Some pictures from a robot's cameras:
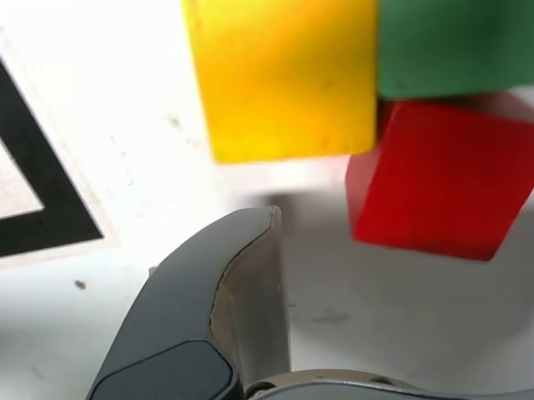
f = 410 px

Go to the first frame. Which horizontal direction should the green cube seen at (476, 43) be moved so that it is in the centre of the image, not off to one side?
Left.
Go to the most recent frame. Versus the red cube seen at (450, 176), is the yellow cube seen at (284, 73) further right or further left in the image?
Left.
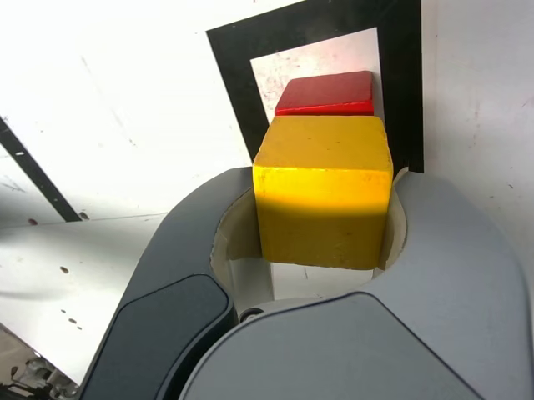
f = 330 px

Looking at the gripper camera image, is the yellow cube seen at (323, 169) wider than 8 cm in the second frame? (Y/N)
N.
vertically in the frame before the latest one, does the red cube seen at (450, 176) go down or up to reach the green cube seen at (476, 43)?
Up.
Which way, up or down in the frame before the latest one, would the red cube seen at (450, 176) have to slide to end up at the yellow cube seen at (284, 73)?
Up.
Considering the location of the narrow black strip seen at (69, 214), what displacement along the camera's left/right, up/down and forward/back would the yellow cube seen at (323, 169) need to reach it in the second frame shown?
18.4 cm left, then 2.1 cm down, then 18.6 cm forward.
